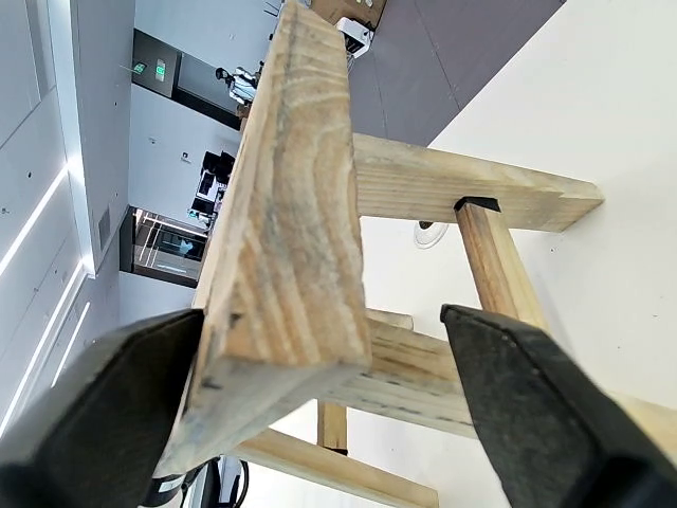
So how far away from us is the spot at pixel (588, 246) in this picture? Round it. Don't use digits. twenty-one centimetres
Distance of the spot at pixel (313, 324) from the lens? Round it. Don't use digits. seven centimetres
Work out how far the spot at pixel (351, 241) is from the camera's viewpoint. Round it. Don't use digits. nine centimetres
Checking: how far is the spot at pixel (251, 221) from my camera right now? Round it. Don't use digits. eight centimetres
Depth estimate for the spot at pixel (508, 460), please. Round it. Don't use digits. seven centimetres
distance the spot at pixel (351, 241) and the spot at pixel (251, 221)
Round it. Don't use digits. three centimetres
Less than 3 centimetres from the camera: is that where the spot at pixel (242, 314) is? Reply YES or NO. NO
